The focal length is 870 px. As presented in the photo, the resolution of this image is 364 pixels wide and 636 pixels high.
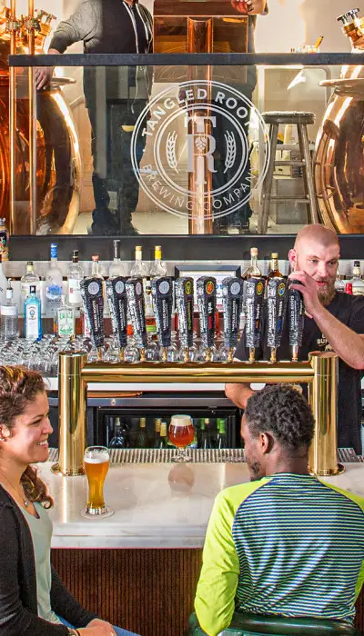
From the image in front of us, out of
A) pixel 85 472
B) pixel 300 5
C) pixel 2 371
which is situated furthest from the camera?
pixel 300 5

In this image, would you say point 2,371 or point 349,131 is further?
point 349,131

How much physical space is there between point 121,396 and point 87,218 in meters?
1.22

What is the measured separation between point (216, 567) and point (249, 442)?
0.32 m

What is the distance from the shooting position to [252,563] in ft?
5.97

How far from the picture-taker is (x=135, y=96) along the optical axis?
192 inches

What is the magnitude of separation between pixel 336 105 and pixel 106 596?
338cm

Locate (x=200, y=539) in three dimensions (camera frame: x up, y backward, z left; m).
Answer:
(-0.56, -2.21, -0.05)

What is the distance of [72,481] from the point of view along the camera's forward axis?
255cm

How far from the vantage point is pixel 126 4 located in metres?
5.83

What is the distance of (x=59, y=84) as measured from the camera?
4.87 metres

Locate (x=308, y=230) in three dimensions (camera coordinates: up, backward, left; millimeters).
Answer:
(341, -3395, -493)

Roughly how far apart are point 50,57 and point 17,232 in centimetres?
98

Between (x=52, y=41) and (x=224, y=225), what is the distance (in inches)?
64.2

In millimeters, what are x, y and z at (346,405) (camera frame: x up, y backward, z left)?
(-322, -3199, -601)

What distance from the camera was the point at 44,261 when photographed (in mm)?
4988

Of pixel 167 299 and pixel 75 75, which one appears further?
pixel 75 75

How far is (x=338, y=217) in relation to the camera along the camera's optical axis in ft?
16.3

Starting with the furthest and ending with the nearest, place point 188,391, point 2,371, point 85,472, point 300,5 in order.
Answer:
point 300,5
point 188,391
point 85,472
point 2,371

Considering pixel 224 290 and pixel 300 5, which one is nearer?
pixel 224 290

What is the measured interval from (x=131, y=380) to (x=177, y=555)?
530 mm

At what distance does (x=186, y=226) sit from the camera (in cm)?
498

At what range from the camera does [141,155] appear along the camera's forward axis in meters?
4.92
